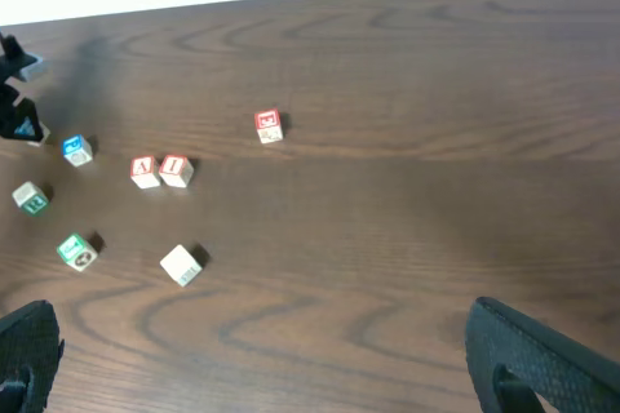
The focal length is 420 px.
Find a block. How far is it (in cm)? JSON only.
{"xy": [180, 265], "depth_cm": 47.3}
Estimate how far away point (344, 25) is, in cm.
66.0
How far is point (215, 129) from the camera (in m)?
0.605
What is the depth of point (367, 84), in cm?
58.5
